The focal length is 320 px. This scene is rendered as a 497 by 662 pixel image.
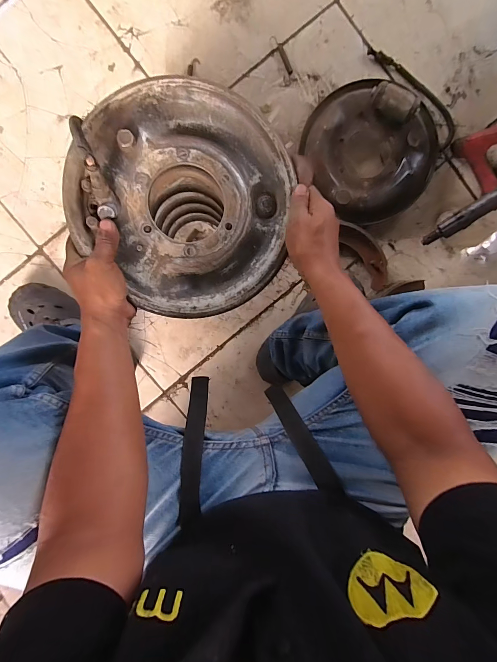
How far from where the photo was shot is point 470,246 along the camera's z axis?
70.4 cm

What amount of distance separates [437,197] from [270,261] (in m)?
0.53

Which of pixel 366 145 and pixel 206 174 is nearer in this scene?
pixel 206 174

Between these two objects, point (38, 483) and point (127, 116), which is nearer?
point (38, 483)

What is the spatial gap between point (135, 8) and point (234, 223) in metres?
0.60

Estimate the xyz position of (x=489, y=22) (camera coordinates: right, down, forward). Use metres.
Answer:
(0.507, -0.650, 0.679)

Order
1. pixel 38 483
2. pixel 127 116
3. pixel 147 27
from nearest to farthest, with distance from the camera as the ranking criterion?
pixel 38 483, pixel 127 116, pixel 147 27

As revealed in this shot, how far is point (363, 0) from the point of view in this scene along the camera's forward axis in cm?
66.2

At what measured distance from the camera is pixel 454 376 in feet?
1.11

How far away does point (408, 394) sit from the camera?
306 mm

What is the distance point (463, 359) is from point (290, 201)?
26.2 centimetres

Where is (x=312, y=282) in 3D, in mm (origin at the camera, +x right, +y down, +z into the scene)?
(72, -54, 364)

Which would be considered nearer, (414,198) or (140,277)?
(140,277)

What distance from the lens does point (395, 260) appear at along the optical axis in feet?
2.39

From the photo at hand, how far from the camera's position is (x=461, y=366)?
33.4cm

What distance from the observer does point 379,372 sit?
1.071 feet

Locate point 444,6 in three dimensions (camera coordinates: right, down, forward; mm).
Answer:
(409, -678, 675)

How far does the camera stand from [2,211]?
0.69 metres

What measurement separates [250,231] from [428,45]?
2.171 feet

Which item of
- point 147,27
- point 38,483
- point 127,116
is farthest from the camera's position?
point 147,27

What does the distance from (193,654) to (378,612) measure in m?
0.11

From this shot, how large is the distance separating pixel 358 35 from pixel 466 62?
9.33 inches

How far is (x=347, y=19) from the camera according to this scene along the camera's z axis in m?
0.67
